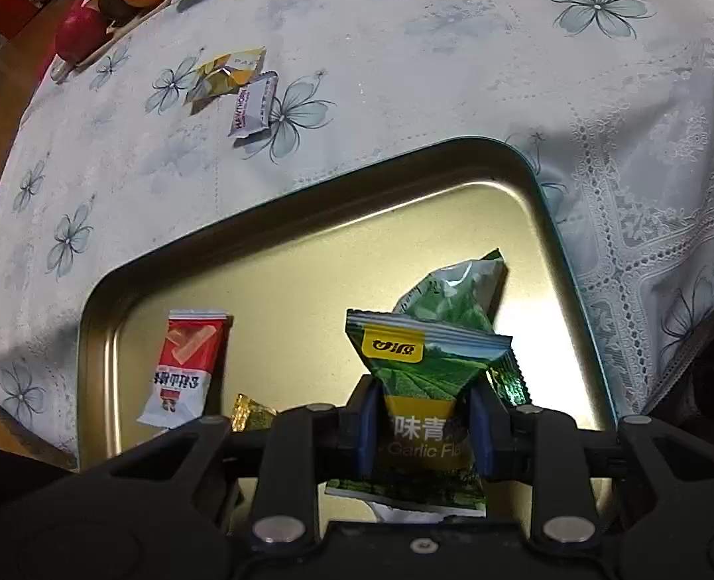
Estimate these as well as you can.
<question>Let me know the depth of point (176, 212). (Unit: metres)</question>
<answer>0.359m.</answer>
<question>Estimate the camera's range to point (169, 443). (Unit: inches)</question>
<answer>3.3in.</answer>
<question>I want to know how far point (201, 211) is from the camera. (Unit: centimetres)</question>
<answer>34.8cm.</answer>
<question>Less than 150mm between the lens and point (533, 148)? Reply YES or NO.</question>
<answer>NO.</answer>
